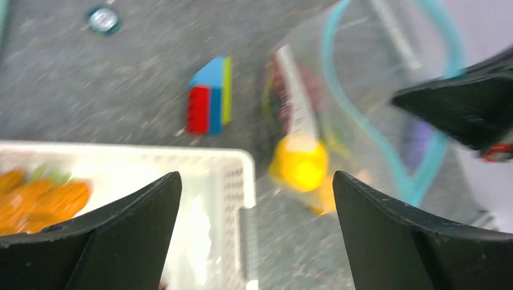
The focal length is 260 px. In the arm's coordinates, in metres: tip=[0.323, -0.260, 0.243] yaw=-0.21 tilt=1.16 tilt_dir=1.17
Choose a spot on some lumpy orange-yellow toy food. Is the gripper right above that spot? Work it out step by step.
Lumpy orange-yellow toy food: pixel (40, 203)
Where the gripper would land: (191, 197)
Gap right in the image ≈ -0.144 m
Gap up in the image ≈ -0.012 m
Image right, in the arm's axes = (cos(yaw), sin(yaw)) = (cos(-0.21), sin(-0.21)) = (0.978, -0.208)
Image up, in the arm's axes = (-sin(yaw), cos(yaw)) = (0.208, 0.978)
Move = gap right × image right + gap up × image up = -0.144 × (0.978, -0.208) + (-0.012) × (0.208, 0.978) = (-0.143, 0.018) m
New position = tip + move = (0.323, -0.260) + (-0.143, 0.018) = (0.180, -0.242) m
Length of the move = √((-0.143)² + 0.018²) = 0.144 m
Lined up (within 0.02 m)? 0.144 ≥ 0.02, so no
